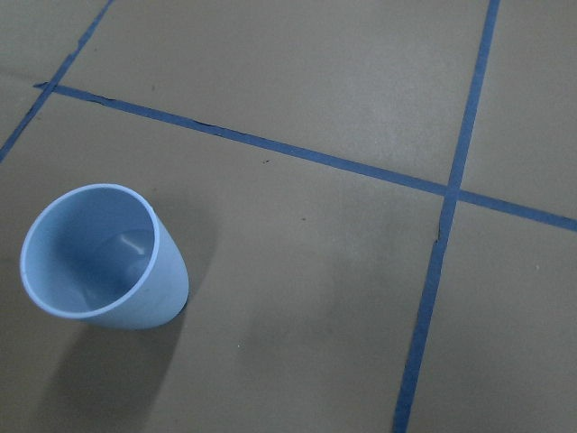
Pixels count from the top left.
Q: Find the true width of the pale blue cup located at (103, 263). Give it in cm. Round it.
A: 10
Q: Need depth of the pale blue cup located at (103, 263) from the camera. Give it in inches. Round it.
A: 12
